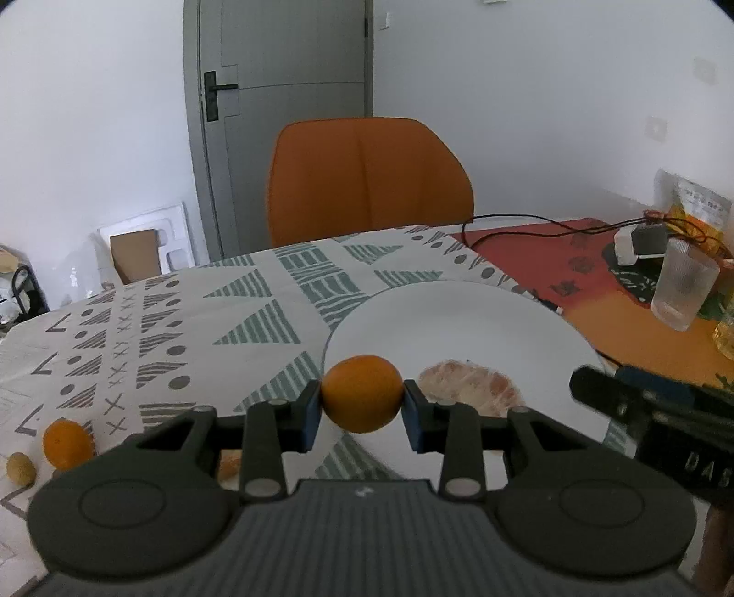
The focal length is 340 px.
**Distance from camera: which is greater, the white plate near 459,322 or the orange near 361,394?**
Between the orange near 361,394 and the white plate near 459,322, the one that lies farther from the camera is the white plate.

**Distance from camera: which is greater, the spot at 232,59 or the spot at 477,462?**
Between the spot at 477,462 and the spot at 232,59, the one that lies farther from the camera is the spot at 232,59.

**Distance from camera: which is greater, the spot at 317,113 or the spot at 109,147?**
Between the spot at 109,147 and the spot at 317,113, the one that lies farther from the camera is the spot at 317,113.

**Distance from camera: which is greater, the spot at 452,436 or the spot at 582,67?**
Between the spot at 582,67 and the spot at 452,436, the one that lies farther from the camera is the spot at 582,67.

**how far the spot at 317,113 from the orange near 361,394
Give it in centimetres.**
Between the spot at 317,113 and the orange near 361,394, the distance is 160.8 centimetres.

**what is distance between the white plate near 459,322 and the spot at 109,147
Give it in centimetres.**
The Euclidean distance from the white plate near 459,322 to the spot at 109,147 measures 160.0 centimetres.

